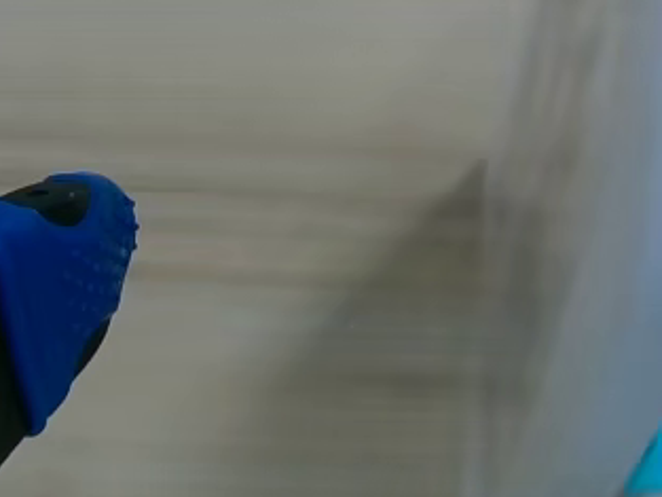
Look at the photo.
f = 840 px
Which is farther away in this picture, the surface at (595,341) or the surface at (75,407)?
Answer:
The farther one is the surface at (75,407).
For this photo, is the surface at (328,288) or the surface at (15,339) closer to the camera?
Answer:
Should be the surface at (15,339).
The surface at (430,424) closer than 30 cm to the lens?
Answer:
Yes
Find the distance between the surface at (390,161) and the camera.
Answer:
Depth: 20.2 cm.
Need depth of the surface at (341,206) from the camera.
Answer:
It's about 20.0 cm away.
